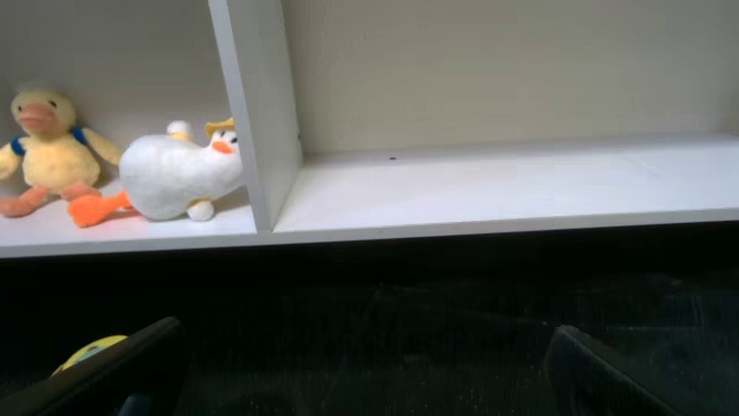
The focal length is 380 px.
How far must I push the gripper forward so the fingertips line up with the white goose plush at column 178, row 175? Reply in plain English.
Measured along the approach axis, the fingertips are short of the white goose plush at column 178, row 175 by 21.8 cm.
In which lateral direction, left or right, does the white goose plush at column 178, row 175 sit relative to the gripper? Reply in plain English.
The side of the gripper that the white goose plush at column 178, row 175 is on is the left.
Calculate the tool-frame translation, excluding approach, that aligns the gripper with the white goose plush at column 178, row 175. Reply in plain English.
In the gripper's own frame, pointing the fingers straight at the white goose plush at column 178, row 175 calls for a shift of 16.4 cm left and 4.9 cm down.
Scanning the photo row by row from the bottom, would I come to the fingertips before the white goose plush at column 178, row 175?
Yes.
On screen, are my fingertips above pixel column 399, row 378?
Yes.
